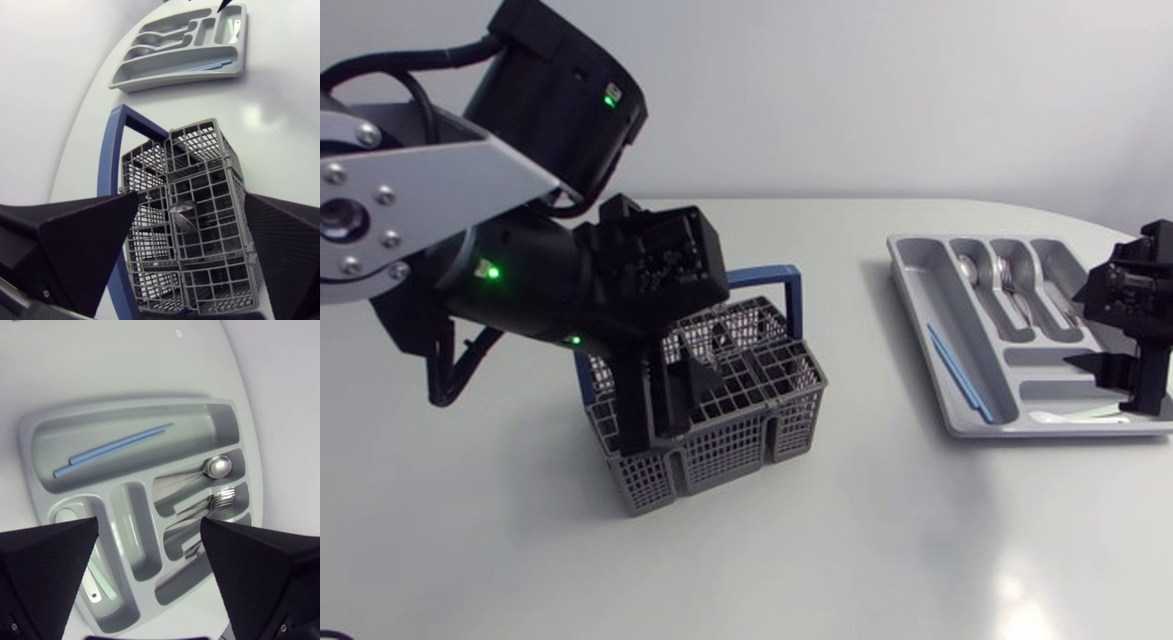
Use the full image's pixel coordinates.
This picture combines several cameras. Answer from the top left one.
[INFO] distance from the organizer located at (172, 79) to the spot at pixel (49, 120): 19 inches
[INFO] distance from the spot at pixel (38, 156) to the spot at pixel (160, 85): 19 inches
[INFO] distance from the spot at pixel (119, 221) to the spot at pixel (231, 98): 13 inches
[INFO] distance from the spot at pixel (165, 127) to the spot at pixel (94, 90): 16 inches
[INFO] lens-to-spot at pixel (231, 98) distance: 14 inches
